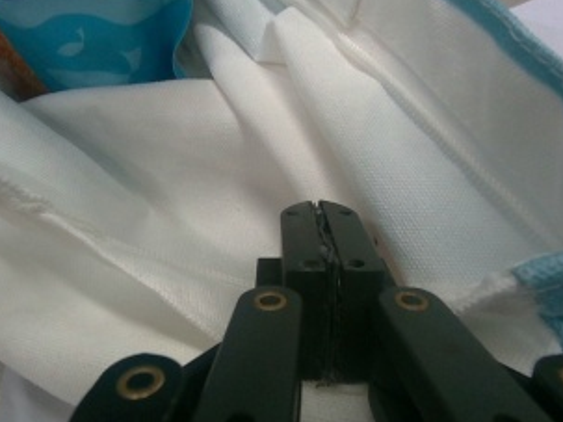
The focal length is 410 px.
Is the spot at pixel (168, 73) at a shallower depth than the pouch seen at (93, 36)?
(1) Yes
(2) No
(2)
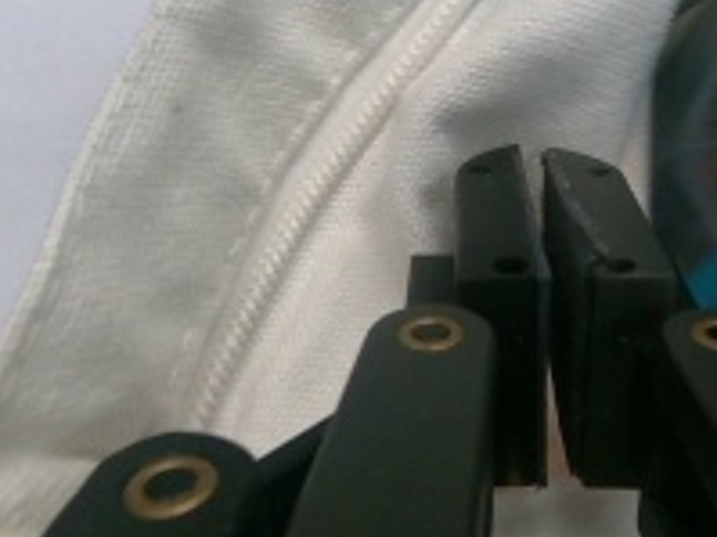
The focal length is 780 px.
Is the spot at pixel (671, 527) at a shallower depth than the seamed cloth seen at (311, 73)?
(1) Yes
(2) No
(1)
